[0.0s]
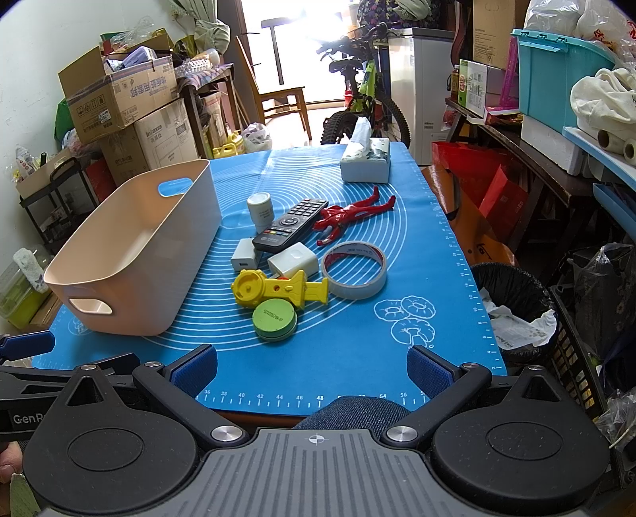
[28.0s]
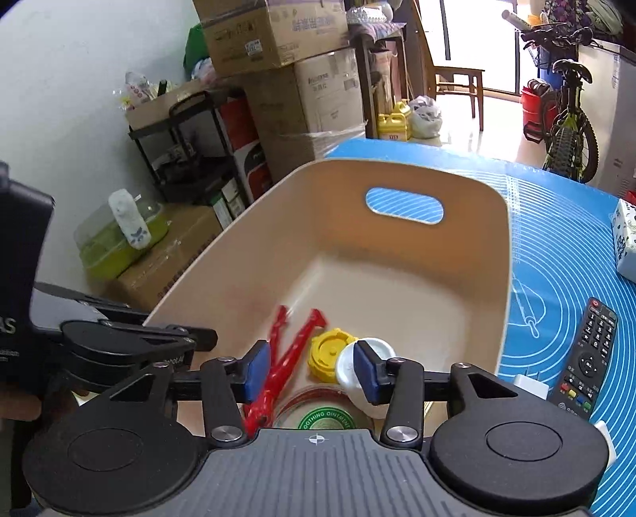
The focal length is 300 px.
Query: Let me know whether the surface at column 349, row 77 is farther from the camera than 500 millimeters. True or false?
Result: True
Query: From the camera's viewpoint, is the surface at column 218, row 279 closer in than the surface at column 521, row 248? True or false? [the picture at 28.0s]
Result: True
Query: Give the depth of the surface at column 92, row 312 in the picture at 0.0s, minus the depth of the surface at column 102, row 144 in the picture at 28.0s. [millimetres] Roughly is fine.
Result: -539 millimeters
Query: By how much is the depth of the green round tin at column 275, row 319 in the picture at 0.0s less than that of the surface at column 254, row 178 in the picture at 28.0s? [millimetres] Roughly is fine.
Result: 825 millimeters
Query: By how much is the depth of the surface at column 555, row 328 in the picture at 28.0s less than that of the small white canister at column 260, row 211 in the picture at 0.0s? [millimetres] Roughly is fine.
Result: 207 millimeters
